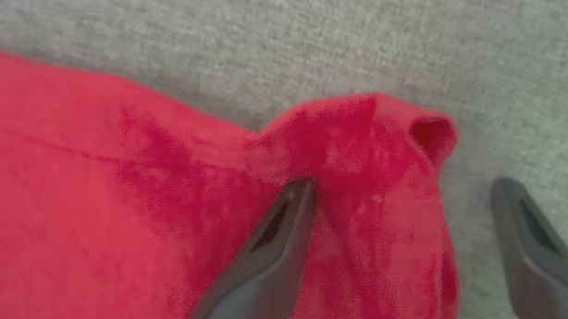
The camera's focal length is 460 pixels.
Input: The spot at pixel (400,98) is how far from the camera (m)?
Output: 0.09
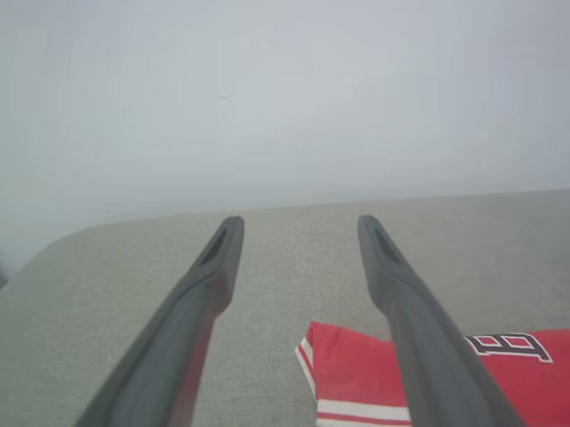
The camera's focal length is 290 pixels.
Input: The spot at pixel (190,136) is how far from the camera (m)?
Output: 0.59
